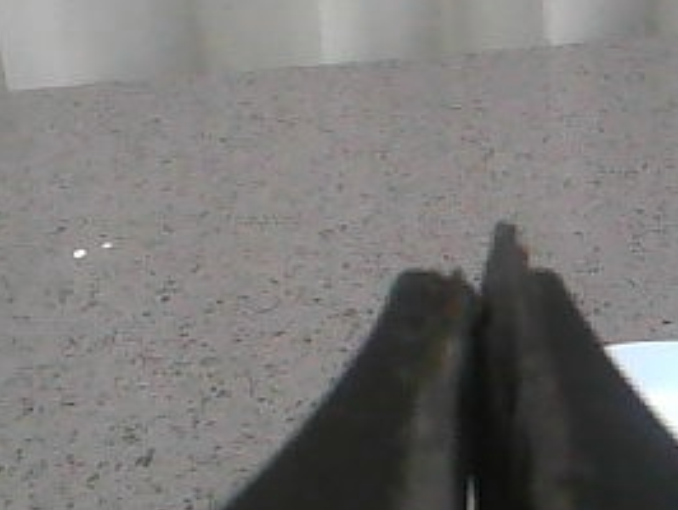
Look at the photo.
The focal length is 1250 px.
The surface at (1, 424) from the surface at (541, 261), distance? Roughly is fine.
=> Close to 216 millimetres.
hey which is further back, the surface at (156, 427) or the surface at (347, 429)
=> It's the surface at (156, 427).
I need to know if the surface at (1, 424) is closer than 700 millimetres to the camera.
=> yes
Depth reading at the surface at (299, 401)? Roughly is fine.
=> The depth is 468 millimetres.
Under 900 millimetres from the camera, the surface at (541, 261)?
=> yes
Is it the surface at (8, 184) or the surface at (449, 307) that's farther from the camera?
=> The surface at (8, 184) is more distant.
